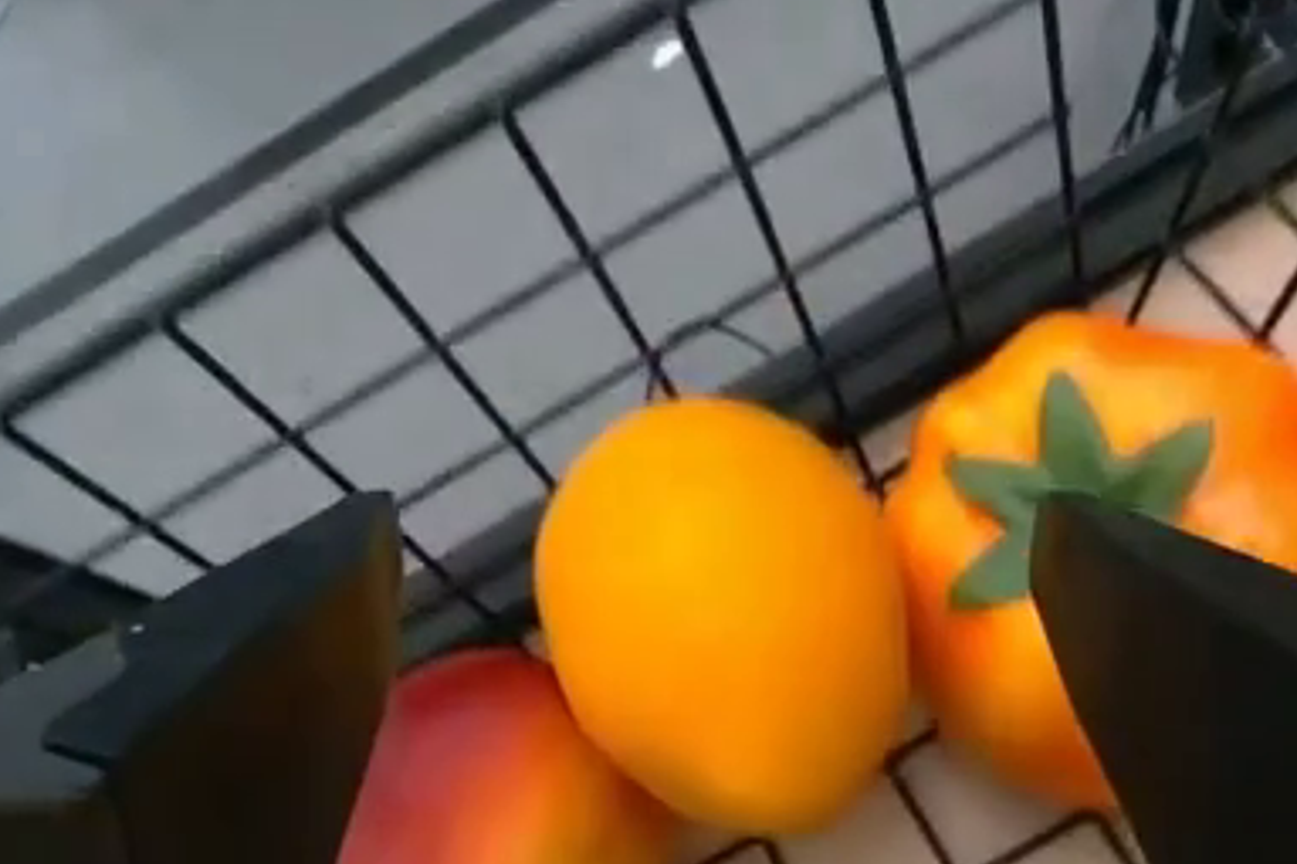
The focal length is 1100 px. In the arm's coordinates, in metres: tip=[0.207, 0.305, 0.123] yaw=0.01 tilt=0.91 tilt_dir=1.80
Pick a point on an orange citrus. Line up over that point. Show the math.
Orange citrus: at (723, 611)
Where the gripper would land: (799, 693)
Error right in the image ≈ -0.010 m
Error up in the image ≈ 0.011 m
Image right, in the arm's axes = (cos(yaw), sin(yaw)) = (cos(0.01), sin(0.01)) = (1.000, 0.010)
Image up, in the arm's axes = (-sin(yaw), cos(yaw)) = (-0.010, 1.000)
Move = error right · image right + error up · image up = -0.010 · (1.000, 0.010) + 0.011 · (-0.010, 1.000) = (-0.010, 0.011) m
Target = tip + move = (0.207, 0.305) + (-0.010, 0.011) = (0.197, 0.316) m
Length of the move = √((-0.010)² + 0.011²) = 0.015 m
Already lined up (within 0.02 m)? 0.015 < 0.02, so yes
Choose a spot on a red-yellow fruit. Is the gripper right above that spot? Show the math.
Red-yellow fruit: at (496, 818)
Where the gripper would land: (799, 693)
Error right in the image ≈ -0.050 m
Error up in the image ≈ -0.012 m
Image right, in the arm's axes = (cos(yaw), sin(yaw)) = (cos(0.01), sin(0.01)) = (1.000, 0.010)
Image up, in the arm's axes = (-sin(yaw), cos(yaw)) = (-0.010, 1.000)
Move = error right · image right + error up · image up = -0.050 · (1.000, 0.010) + (-0.012) · (-0.010, 1.000) = (-0.050, -0.013) m
Target = tip + move = (0.207, 0.305) + (-0.050, -0.013) = (0.157, 0.292) m
Length of the move = √((-0.050)² + (-0.013)²) = 0.052 m
Lined up (within 0.02 m)? 0.052 ≥ 0.02, so no
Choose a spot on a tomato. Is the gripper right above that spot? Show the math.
Tomato: at (1274, 469)
Where the gripper would land: (799, 693)
Error right in the image ≈ 0.070 m
Error up in the image ≈ 0.029 m
Image right, in the arm's axes = (cos(yaw), sin(yaw)) = (cos(0.01), sin(0.01)) = (1.000, 0.010)
Image up, in the arm's axes = (-sin(yaw), cos(yaw)) = (-0.010, 1.000)
Move = error right · image right + error up · image up = 0.070 · (1.000, 0.010) + 0.029 · (-0.010, 1.000) = (0.070, 0.030) m
Target = tip + move = (0.207, 0.305) + (0.070, 0.030) = (0.277, 0.335) m
Length of the move = √(0.070² + 0.030²) = 0.076 m
Lined up (within 0.02 m)? 0.076 ≥ 0.02, so no
